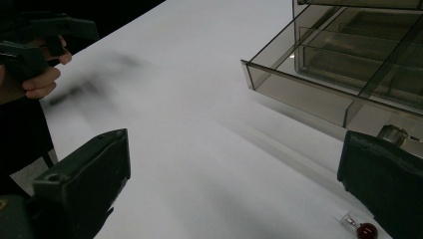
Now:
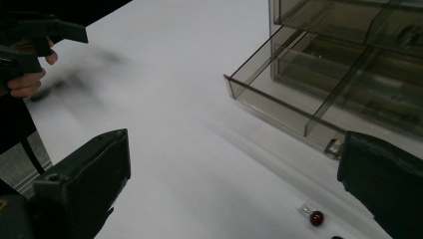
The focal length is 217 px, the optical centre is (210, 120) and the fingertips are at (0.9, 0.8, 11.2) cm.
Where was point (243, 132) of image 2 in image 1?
[265, 130]
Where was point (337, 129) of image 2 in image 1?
[393, 110]
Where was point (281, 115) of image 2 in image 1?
[313, 101]
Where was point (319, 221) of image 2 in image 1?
[371, 237]
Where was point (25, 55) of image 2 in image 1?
[29, 49]
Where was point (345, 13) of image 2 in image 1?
out of view
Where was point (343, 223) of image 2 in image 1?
out of view
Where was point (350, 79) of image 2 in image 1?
[398, 58]
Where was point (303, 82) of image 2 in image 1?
[335, 70]
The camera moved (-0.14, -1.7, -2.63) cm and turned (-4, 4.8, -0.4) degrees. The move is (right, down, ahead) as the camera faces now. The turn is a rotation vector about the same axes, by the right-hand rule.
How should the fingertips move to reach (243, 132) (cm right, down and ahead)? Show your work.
In image 1: (265, 130)
Lens distortion: small
Corrected for the turn = (265, 130) rotated by (4, -4.8, 0.4) degrees = (246, 115)
Disparity in y = 115 - 132 = -17 px
Pixels from centre = 115 - 120 = -5 px
Depth = (focal length × move down - pixels from centre × move ahead) / disparity = (217 × (-1.7) - (-5) × (-2.63)) / (-17) = (-368.9 - 13.15) / (-17) = -382.05 / (-17) = 22.5 cm
Right of the camera = (x - centre x) × depth / focal length = (243 - 210) × 22.5 / 217 = 3.4 cm
Down from the camera = (y - centre y) × depth / focal length = (132 - 120) × 22.5 / 217 = 1.2 cm
Offset = (right, down, depth) - fingertips = (3.4, 1.2, 22.5) - (0.9, 0.8, 11.2) = (2.5, 0.4, 11.3) cm
If I closed now, would that point be between the fingertips? no
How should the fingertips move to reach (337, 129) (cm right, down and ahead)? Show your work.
In image 1: (393, 110)
Lens distortion: small
Corrected for the turn = (393, 110) rotated by (4, -4.8, 0.4) degrees = (365, 97)
Disparity in y = 97 - 129 = -32 px
Pixels from centre = 97 - 120 = -23 px
Depth = (focal length × move down - pixels from centre × move ahead) / disparity = (217 × (-1.7) - (-23) × (-2.63)) / (-32) = (-368.9 - 60.49) / (-32) = -429.39 / (-32) = 13.4 cm
Right of the camera = (x - centre x) × depth / focal length = (337 - 210) × 13.4 / 217 = 7.8 cm
Down from the camera = (y - centre y) × depth / focal length = (129 - 120) × 13.4 / 217 = 0.6 cm
Offset = (right, down, depth) - fingertips = (7.8, 0.6, 13.4) - (0.9, 0.8, 11.2) = (6.9, -0.2, 2.2) cm
If I closed now, would that point be between the fingertips? no
